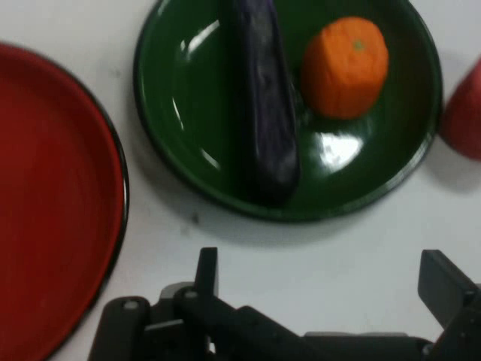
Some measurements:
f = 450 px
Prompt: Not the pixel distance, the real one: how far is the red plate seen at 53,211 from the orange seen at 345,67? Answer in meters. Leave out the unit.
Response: 0.226

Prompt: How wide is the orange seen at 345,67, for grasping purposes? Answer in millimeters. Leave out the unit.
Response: 63

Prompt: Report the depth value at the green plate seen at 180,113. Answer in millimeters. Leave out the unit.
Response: 343

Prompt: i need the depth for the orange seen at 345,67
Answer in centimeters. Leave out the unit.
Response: 31.1

